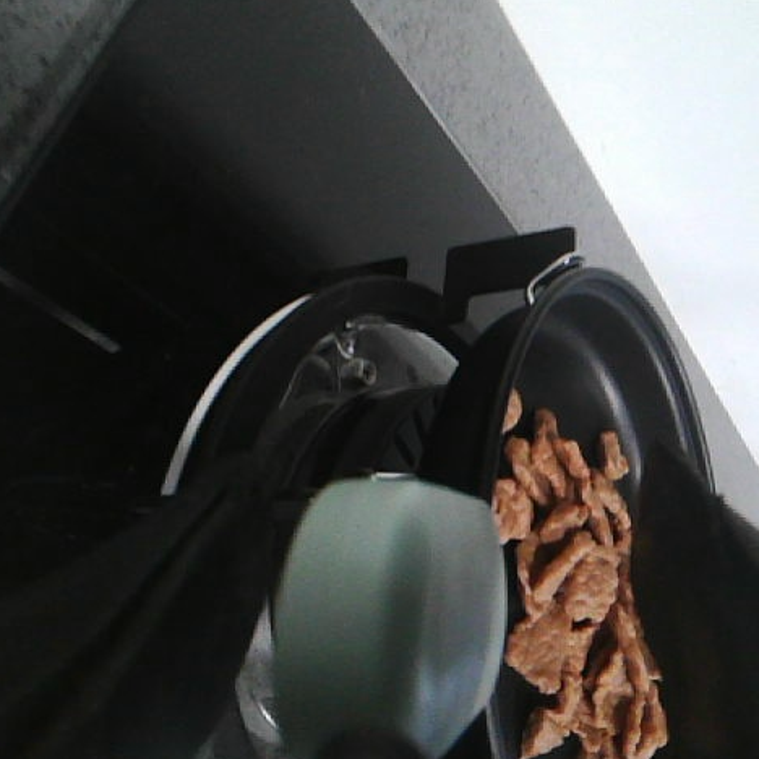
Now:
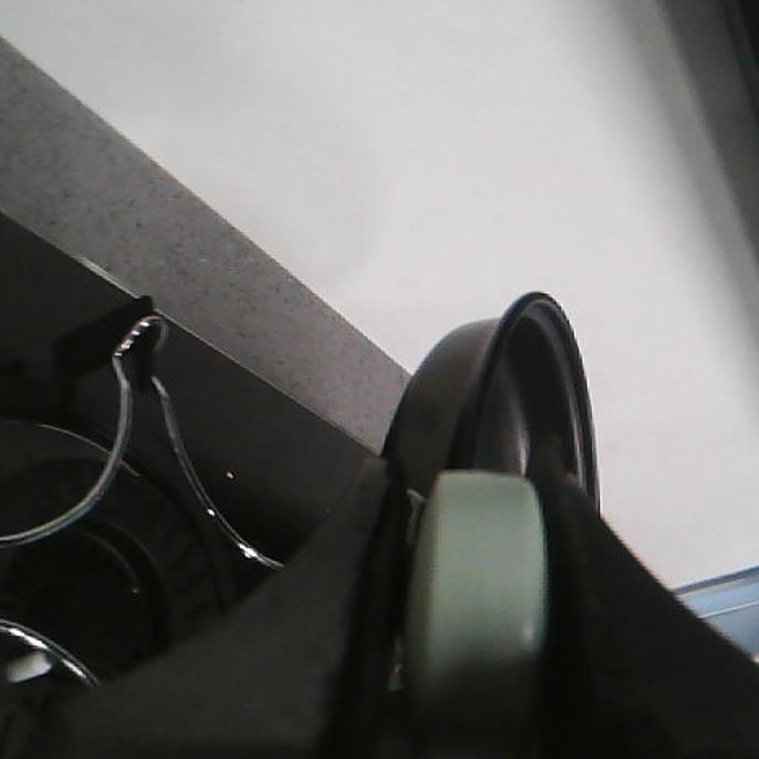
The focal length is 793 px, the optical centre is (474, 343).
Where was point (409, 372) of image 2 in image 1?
[687, 339]
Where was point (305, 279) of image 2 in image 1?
[627, 222]
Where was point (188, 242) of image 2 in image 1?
[543, 162]
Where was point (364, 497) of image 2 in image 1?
on the gripper
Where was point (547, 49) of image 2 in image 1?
out of view
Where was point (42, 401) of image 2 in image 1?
[435, 315]
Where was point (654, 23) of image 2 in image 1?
out of view
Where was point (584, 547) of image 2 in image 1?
on the gripper
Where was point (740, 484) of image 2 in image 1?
out of view
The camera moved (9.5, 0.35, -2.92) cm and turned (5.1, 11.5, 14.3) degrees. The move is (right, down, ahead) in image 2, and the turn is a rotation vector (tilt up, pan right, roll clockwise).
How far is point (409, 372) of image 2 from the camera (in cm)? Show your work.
Same point in image 1: (687, 339)
Lens distortion: small
With the camera's turn undone = (687, 339) rotated by (-5.1, -11.5, -14.3) degrees = (526, 377)
Disparity in x = 526 - 409 = 117 px
Pixels from centre = 526 - 474 = 52 px
Depth = (focal length * move right - pixels from centre * move ahead) / disparity = (793 * 9.5 - 52 * (-2.92)) / 117 = (7533.5 - (-151.84)) / 117 = 7685.34 / 117 = 65.7 cm
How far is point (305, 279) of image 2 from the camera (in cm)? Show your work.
Same point in image 1: (627, 222)
Lens distortion: small
With the camera's turn undone = (627, 222) rotated by (-5.1, -11.5, -14.3) degrees = (442, 281)
Disparity in x = 442 - 305 = 137 px
Pixels from centre = 442 - 474 = -32 px
Depth = (focal length * move right - pixels from centre * move ahead) / disparity = (793 * 9.5 - (-32) * (-2.92)) / 137 = (7533.5 - 93.44) / 137 = 7440.06 / 137 = 54.3 cm
